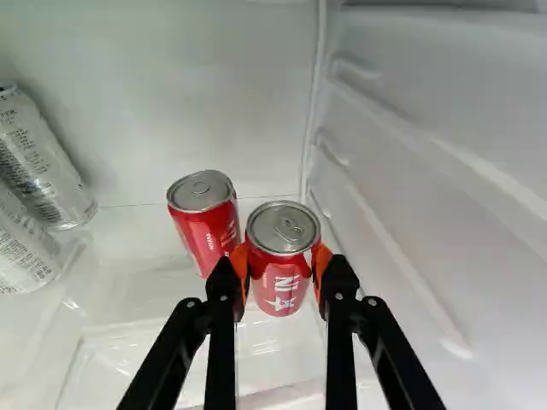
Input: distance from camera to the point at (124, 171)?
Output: 27.5 centimeters.
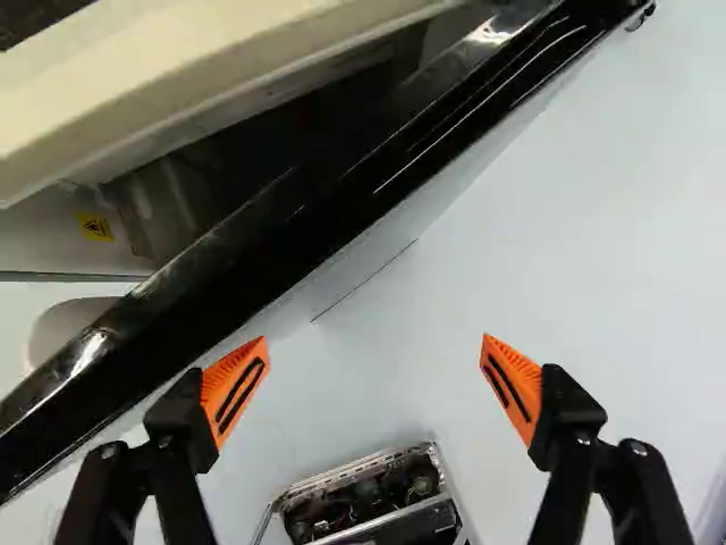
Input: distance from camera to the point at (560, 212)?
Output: 91.9 centimeters.
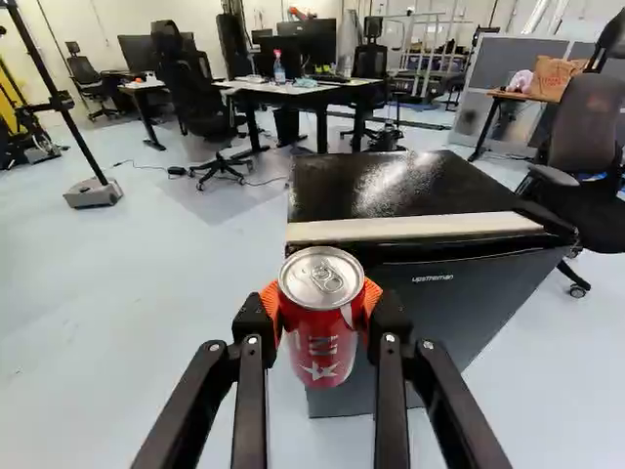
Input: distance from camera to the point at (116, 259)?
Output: 150.3 centimeters.
